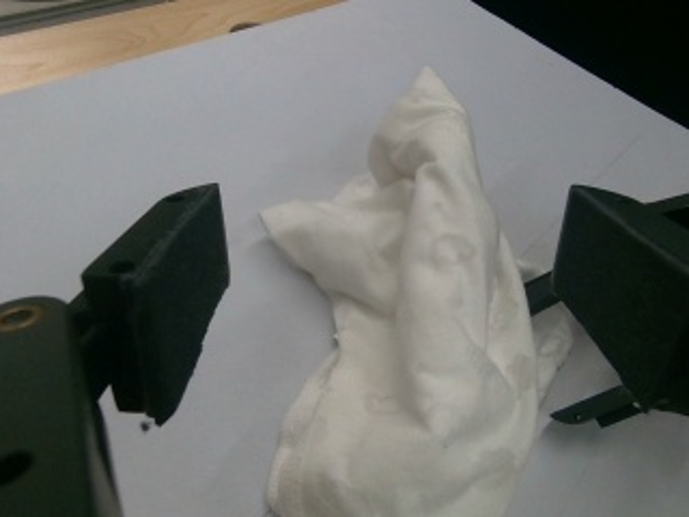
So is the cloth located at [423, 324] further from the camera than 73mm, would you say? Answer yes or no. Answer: Yes
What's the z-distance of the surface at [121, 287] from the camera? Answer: 72mm
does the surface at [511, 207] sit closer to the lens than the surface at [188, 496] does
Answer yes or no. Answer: No
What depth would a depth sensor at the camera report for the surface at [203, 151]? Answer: 305mm
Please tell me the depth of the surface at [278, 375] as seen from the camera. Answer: 223mm
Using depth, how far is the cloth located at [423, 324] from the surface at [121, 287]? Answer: 114mm
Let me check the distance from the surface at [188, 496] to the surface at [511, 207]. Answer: 263mm
